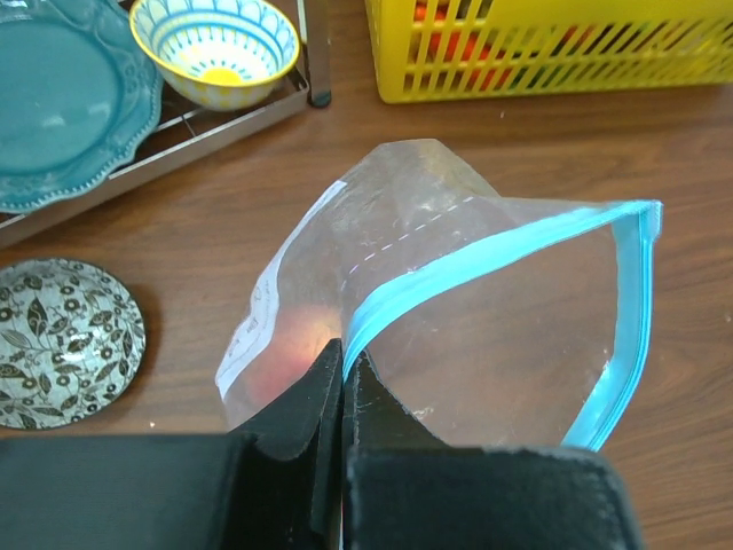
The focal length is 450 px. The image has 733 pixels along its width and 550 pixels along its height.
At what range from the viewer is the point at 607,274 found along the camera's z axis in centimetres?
40.8

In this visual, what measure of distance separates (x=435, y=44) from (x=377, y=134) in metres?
0.102

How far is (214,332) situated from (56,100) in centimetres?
22.0

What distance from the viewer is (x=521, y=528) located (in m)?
0.031

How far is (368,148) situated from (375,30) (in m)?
0.098

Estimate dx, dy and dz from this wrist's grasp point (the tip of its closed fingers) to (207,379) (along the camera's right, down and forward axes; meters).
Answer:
(-0.125, 0.057, 0.210)

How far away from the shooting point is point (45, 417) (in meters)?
0.304

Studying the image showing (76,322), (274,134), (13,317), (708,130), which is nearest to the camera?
(13,317)

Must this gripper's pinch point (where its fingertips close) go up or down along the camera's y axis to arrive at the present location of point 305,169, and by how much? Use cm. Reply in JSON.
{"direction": "up", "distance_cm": 12.4}

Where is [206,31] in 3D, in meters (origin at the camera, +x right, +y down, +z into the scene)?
(-0.142, -0.209, 0.375)

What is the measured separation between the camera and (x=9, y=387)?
1.020 feet

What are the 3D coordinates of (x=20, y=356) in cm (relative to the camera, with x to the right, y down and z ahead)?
(-25.9, 5.7, 32.3)

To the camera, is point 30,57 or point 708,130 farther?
point 708,130

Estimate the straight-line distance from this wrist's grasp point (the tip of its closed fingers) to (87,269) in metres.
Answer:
0.263

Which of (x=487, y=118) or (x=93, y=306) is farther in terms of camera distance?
(x=487, y=118)

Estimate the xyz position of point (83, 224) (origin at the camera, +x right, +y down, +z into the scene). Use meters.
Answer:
(-0.249, -0.047, 0.378)

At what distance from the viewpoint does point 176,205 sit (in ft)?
1.275

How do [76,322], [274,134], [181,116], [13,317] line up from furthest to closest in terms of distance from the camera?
[274,134], [181,116], [76,322], [13,317]

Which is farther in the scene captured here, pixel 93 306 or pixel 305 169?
pixel 305 169

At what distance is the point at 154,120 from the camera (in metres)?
0.339

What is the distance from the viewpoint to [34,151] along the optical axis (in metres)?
0.334

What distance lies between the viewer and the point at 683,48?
1.250 feet

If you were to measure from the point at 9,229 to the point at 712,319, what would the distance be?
588mm

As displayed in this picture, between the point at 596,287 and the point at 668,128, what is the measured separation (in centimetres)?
19.2

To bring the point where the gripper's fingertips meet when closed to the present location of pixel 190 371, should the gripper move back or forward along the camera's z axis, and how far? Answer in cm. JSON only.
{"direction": "forward", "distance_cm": 21.0}

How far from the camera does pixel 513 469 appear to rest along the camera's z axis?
34mm

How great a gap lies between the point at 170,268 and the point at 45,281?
8.7 centimetres
